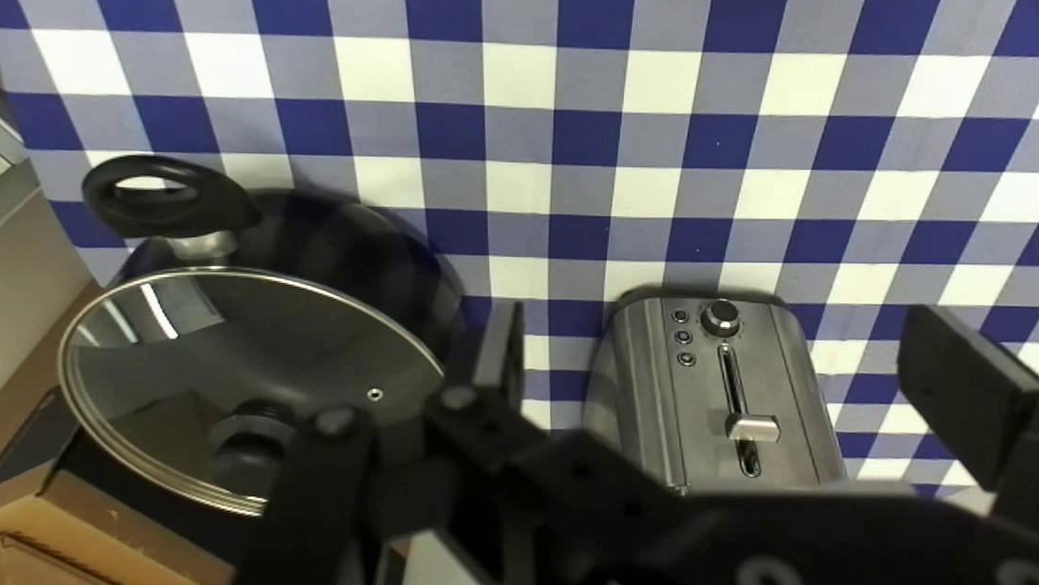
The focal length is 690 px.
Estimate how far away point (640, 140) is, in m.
0.453
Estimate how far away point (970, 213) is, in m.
0.489
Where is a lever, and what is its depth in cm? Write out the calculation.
Pixel: (752, 427)
Edges: (725, 426), (778, 429)
Apparent span = √((778 - 725)² + (429 - 426)²) = 53 px
Actual span ≈ 3.1 cm
Distance from the camera = focal length · actual span / apparent span = 690 · 3.1 / 53 = 40.4 cm
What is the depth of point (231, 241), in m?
0.389
